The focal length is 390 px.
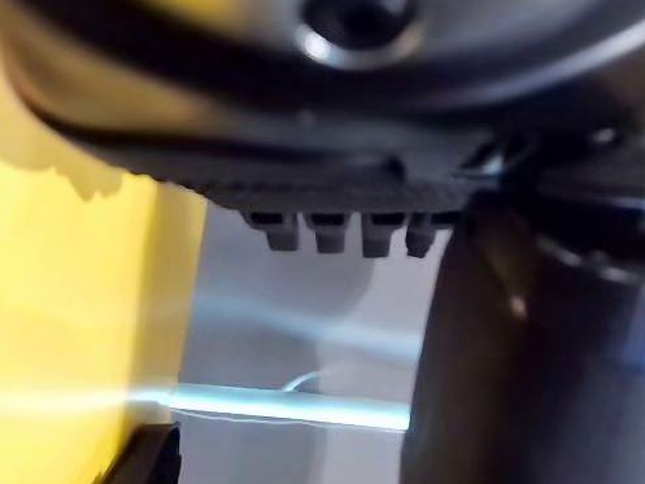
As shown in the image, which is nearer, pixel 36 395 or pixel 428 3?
pixel 428 3

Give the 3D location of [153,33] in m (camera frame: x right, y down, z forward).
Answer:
(-0.021, -0.027, 0.056)

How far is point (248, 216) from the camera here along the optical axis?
0.315 ft

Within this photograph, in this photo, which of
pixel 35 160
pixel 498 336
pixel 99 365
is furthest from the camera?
pixel 99 365

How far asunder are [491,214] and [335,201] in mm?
31

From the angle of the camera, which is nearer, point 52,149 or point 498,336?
point 498,336

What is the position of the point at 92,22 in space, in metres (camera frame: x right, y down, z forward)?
(-0.029, -0.027, 0.056)

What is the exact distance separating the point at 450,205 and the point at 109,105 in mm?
53

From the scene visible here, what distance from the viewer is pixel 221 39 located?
0.182ft

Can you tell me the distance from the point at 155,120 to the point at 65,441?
68 millimetres

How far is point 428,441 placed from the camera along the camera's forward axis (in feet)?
0.201

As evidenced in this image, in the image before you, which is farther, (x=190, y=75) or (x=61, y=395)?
(x=61, y=395)

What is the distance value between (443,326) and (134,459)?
0.087 m

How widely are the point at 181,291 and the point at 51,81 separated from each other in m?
0.064

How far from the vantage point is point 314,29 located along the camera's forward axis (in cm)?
5.6

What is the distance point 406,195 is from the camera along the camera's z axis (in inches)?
2.60

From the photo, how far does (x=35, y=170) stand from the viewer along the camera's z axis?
68mm

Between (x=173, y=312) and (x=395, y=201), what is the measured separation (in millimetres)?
74

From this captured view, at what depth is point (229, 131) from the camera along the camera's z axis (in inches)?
2.25

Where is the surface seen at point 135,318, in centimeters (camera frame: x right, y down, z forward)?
(-4.5, 1.9, 9.9)

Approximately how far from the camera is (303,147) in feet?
0.186

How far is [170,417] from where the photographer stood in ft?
0.386

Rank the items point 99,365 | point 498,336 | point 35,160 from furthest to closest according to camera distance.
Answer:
point 99,365
point 35,160
point 498,336
